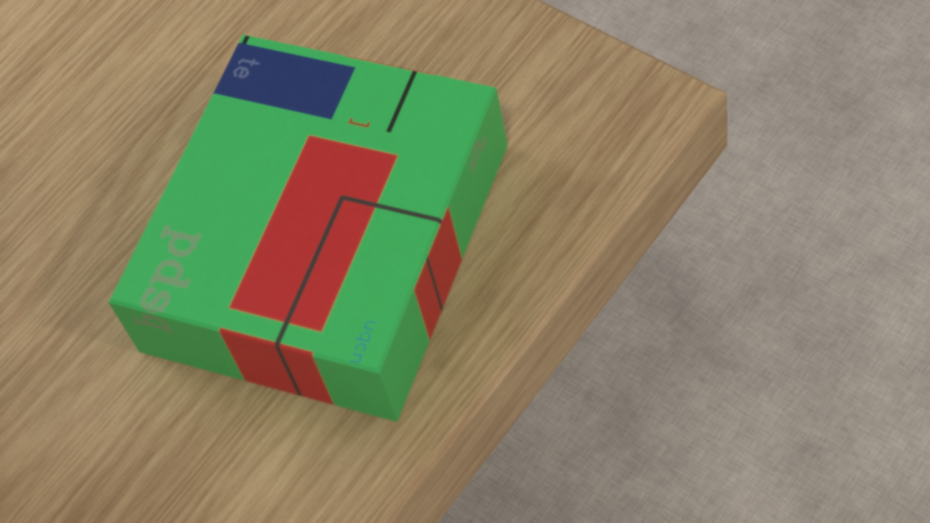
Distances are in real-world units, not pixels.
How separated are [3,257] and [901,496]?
103.2cm

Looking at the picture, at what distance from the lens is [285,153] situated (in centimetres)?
44.8

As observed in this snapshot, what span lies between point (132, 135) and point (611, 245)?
140 millimetres

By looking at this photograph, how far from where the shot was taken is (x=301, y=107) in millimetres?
455

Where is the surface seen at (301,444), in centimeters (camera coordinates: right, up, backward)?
(-4.1, -4.6, -43.7)

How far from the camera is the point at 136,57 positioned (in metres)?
0.507

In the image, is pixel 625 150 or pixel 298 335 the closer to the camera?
pixel 298 335

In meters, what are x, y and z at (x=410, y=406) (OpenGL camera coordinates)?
(-0.014, -0.036, -0.438)

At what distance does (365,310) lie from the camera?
421mm

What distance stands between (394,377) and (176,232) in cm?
6.7

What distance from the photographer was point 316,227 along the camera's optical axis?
0.435 meters

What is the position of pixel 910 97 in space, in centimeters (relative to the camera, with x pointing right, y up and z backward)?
(39.9, 14.7, -156.6)

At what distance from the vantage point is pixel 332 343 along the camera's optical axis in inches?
16.45

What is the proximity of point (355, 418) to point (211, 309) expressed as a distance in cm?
4.6

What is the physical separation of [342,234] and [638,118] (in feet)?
0.305

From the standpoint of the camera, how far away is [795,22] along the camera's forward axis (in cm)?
162.5

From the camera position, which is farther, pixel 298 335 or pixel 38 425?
pixel 38 425

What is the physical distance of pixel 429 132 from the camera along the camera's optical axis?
0.445 meters

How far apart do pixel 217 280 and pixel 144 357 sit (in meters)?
0.039

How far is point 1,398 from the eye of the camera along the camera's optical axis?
17.91 inches

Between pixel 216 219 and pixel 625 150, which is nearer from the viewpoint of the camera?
pixel 216 219
